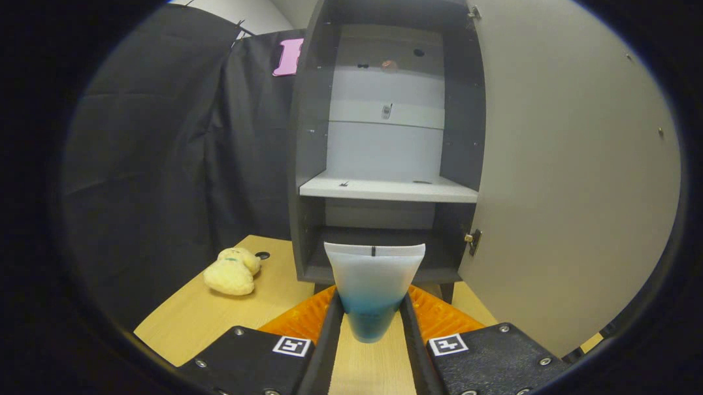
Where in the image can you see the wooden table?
(370, 383)

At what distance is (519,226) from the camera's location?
0.247 metres

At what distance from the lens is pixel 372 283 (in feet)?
0.328

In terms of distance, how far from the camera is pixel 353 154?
610 mm

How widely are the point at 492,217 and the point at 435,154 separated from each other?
13.31 inches

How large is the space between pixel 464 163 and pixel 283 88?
0.909 metres

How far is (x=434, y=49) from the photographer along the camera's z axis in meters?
0.506

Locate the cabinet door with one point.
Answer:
[572, 161]

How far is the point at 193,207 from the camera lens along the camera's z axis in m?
0.729

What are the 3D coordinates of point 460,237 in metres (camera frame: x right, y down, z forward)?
(0.246, 0.106, 0.437)

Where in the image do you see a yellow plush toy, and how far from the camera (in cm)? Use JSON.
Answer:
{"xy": [232, 271], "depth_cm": 43.2}

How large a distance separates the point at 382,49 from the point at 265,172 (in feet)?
2.384

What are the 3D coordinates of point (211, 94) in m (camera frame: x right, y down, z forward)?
(-0.703, -0.563, 0.757)

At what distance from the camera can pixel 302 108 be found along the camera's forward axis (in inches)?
12.84

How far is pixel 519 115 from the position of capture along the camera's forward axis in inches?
9.10

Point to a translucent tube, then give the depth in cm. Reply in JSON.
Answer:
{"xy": [373, 288], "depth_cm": 10.2}

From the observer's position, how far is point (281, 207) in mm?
921

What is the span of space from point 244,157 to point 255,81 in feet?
1.474

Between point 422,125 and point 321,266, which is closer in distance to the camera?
point 321,266

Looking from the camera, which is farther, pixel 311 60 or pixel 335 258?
pixel 311 60

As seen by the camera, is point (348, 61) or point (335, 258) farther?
point (348, 61)
